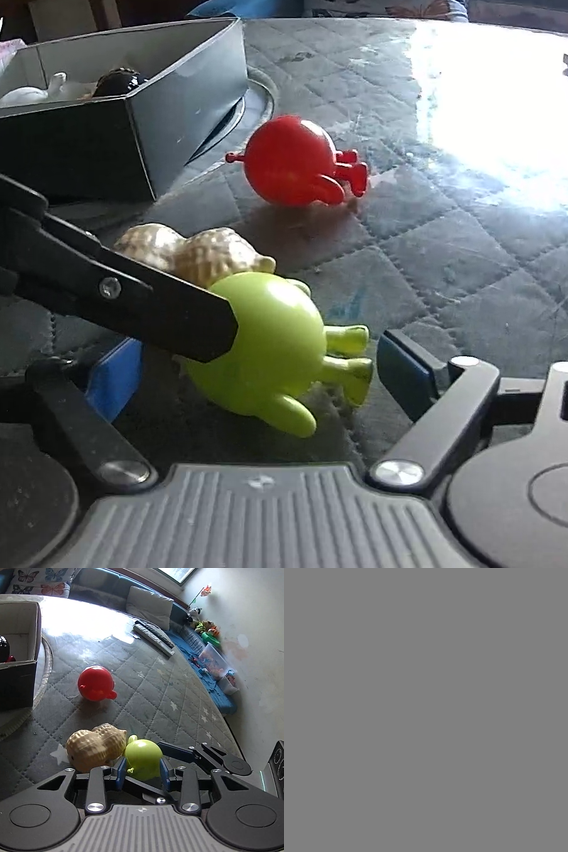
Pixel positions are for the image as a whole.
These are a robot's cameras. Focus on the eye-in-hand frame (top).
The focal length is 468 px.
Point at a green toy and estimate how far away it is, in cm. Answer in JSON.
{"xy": [274, 329], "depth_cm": 12.9}
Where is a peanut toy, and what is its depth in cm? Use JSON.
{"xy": [198, 254], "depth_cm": 18.1}
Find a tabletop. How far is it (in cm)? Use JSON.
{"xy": [512, 260], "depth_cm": 20.1}
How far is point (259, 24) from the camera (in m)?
0.60
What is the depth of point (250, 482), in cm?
5.5
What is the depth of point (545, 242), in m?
0.20
